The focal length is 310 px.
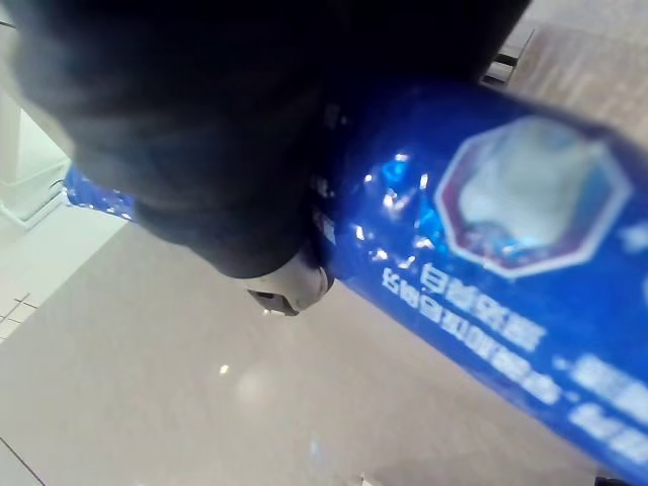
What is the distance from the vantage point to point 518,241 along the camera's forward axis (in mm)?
55

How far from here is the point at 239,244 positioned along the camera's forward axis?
73mm

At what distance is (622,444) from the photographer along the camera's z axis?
0.167 feet

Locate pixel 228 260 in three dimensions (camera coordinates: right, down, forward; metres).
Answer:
(-0.022, 0.002, 0.078)

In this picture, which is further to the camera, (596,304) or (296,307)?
(296,307)

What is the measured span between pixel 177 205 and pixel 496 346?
72 millimetres

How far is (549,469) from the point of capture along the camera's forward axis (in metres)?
0.208

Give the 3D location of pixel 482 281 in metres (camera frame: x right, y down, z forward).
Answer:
(0.033, 0.006, 0.060)

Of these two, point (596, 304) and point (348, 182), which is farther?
point (348, 182)

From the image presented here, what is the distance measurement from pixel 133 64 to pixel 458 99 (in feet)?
0.190

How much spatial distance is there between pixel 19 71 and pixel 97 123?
1.1 centimetres

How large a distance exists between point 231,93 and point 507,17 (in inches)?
2.43

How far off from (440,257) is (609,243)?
26mm

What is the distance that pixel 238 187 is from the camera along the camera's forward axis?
0.063m

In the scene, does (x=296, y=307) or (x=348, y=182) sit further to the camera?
(x=296, y=307)

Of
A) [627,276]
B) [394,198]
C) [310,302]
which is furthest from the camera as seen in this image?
[310,302]

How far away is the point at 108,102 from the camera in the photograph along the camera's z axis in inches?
1.86

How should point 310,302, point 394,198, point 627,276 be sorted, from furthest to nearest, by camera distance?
point 310,302 > point 394,198 > point 627,276

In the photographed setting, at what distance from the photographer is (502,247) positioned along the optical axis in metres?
0.056

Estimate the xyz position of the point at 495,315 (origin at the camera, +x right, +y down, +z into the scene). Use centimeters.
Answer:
(3.5, 1.3, 6.0)

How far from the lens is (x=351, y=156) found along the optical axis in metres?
0.072

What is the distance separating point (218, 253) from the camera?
75 mm

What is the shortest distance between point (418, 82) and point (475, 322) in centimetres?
5.2
